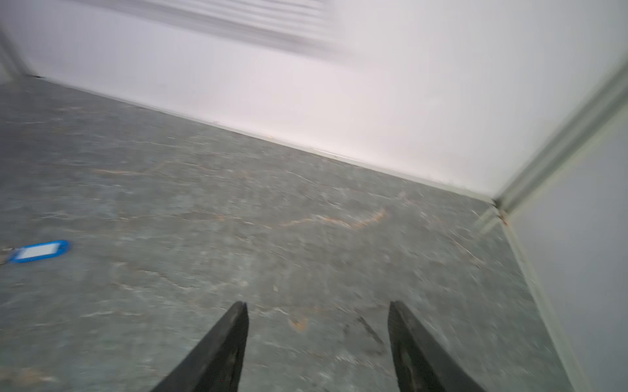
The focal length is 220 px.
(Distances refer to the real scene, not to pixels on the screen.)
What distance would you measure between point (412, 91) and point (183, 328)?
46.1cm

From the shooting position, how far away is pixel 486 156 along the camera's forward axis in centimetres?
42.9

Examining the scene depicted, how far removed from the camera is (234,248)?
11.83 inches

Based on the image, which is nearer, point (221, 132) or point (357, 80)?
point (357, 80)

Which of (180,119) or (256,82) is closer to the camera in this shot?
(256,82)

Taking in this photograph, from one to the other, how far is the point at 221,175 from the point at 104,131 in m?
0.266

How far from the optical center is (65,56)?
51.0 cm

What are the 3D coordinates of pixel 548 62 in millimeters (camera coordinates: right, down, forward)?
(340, -173, 323)

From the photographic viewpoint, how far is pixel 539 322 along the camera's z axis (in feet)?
0.944

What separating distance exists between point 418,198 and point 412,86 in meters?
0.189

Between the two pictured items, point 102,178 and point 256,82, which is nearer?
point 102,178

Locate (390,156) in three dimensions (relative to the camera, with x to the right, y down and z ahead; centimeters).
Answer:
(15.7, -6.4, 47.3)

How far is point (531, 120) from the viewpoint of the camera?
0.374m

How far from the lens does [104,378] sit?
19.9 centimetres

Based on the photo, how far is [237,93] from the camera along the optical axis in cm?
47.0

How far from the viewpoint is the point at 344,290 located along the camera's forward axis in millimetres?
281

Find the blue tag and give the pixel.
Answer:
(39,251)

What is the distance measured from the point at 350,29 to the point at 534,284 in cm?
47.1
